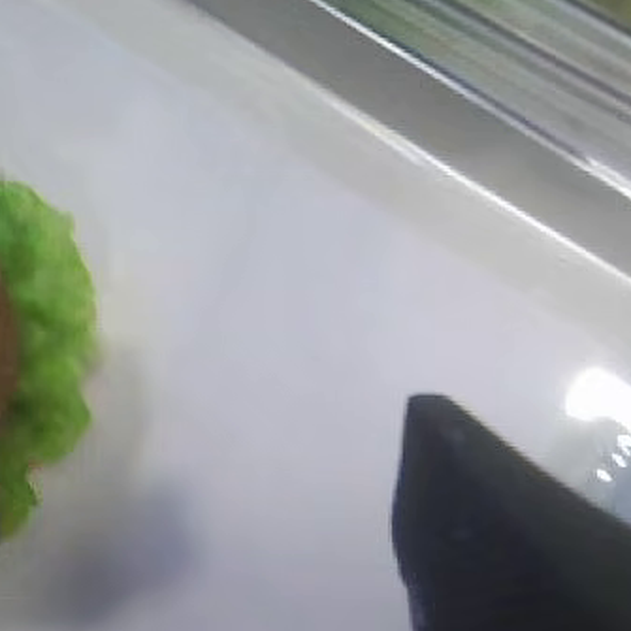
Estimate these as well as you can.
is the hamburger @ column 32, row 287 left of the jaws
Yes
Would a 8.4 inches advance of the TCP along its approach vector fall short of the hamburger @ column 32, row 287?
No
